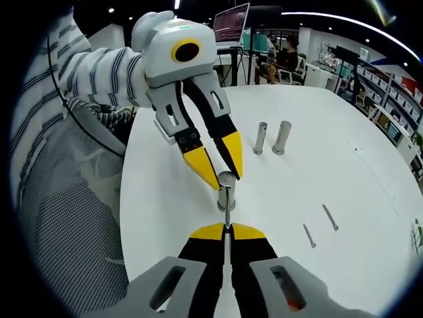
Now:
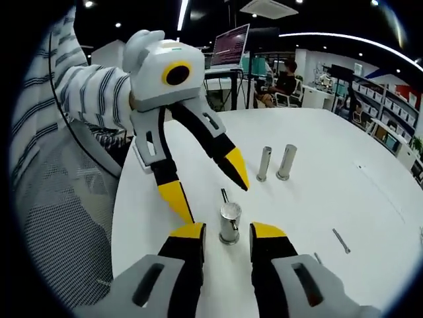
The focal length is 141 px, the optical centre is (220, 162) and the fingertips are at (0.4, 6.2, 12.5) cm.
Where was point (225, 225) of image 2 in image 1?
[222, 193]
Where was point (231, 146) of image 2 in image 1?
[232, 129]
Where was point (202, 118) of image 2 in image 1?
[208, 96]
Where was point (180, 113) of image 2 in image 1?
[190, 89]
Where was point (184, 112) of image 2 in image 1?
[193, 88]
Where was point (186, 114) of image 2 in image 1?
[194, 91]
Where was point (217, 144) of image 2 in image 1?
[218, 125]
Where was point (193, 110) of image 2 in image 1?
[201, 87]
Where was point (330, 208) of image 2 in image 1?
[322, 184]
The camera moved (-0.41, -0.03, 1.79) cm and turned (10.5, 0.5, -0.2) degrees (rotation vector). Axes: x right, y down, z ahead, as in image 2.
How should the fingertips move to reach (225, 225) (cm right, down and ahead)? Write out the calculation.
Same point in image 1: (222, 193)
Lens distortion: small
Corrected for the turn = (222, 193) rotated by (-10.5, -0.5, 0.2) degrees = (221, 222)
Shift in x = 221 − 225 = -4 px, too small to triangulate
Depth ≈ 12.4 cm
Right of the camera ≈ 0.5 cm
Down from the camera ≈ 6.0 cm
Offset = (right, down, depth) − fingertips = (0.5, 6.0, 12.4) − (0.4, 6.2, 12.5) = (0.1, -0.2, -0.1) cm
Would closing now pinch that exact spot? yes
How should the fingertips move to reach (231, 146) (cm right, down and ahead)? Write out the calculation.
Same point in image 1: (232, 129)
Lens distortion: small
Corrected for the turn = (232, 129) rotated by (-10.5, -0.5, 0.2) degrees = (231, 155)
Shift in y = 155 − 146 = 9 px, too small to triangulate
Depth ≈ 16.0 cm
Right of the camera = (x − centre x) × depth ÷ focal length = (231 − 220) × 16.0 ÷ 141 = 1.2 cm
Down from the camera = (y − centre y) × depth ÷ focal length = (146 − 162) × 16.0 ÷ 141 = -1.8 cm
Offset = (right, down, depth) − fingertips = (1.2, -1.8, 16.0) − (0.4, 6.2, 12.5) = (0.8, -8.0, 3.5) cm
Would closing now pinch that exact spot? no
